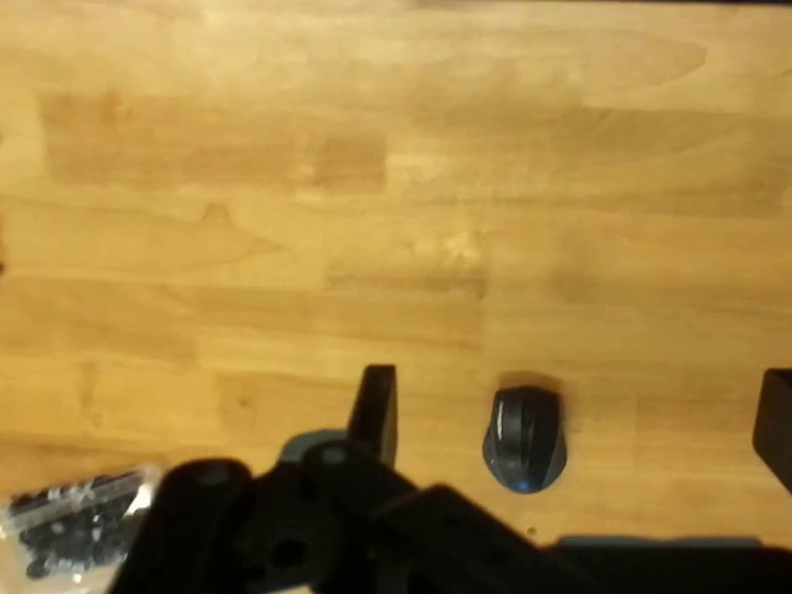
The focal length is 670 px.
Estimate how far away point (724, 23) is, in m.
0.462
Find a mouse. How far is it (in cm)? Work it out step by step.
Location: (525, 436)
Endpoints: (525, 386), (525, 493)
Size in the image = 493 - 386 = 107 px
Actual size ~ 8.9 cm
Distance from the camera = focal length * actual size / size in the image = 670 * 8.9 / 107 = 55.7 cm
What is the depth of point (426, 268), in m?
0.537
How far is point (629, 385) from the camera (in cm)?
55.6
